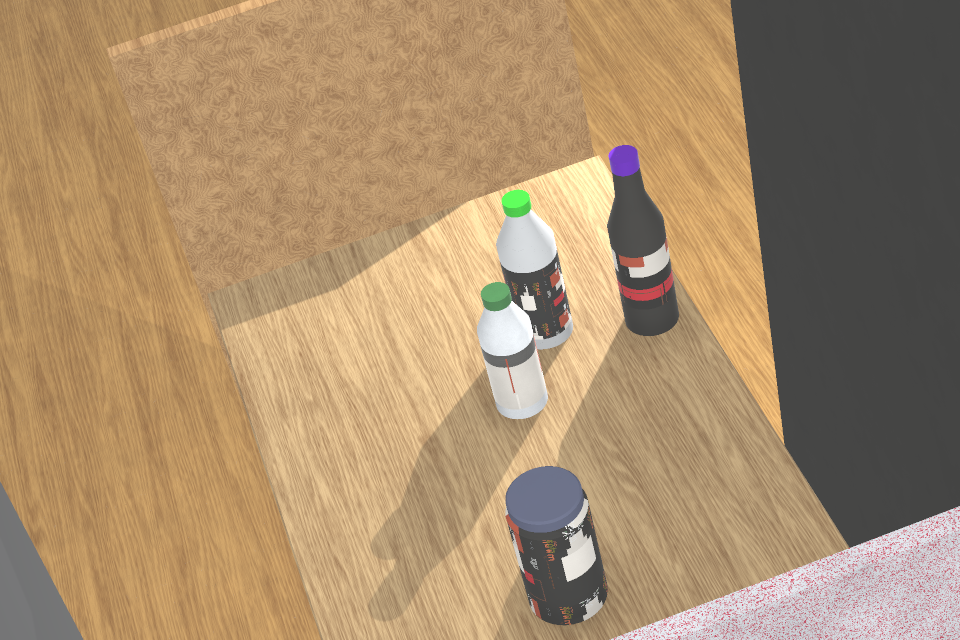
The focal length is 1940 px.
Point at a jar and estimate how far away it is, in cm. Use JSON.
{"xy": [556, 545], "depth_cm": 176.7}
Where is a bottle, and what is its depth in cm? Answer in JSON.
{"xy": [640, 250], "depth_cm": 203.7}
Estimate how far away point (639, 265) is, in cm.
205.1
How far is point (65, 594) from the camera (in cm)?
328.5
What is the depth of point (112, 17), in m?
4.619
